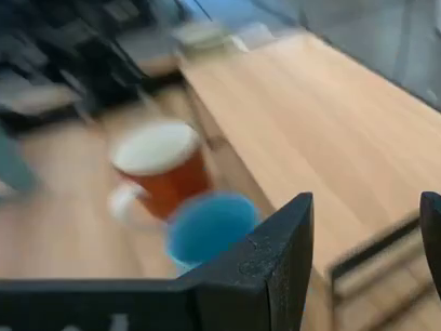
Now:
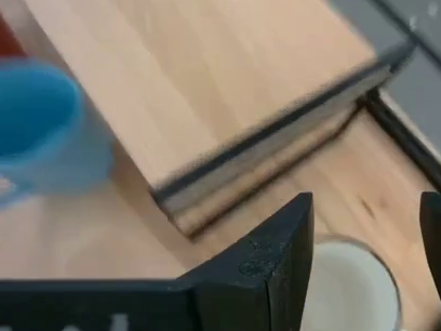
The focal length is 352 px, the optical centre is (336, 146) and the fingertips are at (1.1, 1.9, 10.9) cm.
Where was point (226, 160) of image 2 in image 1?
[381, 249]
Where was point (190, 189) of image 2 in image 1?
[352, 277]
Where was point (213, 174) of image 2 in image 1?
[370, 265]
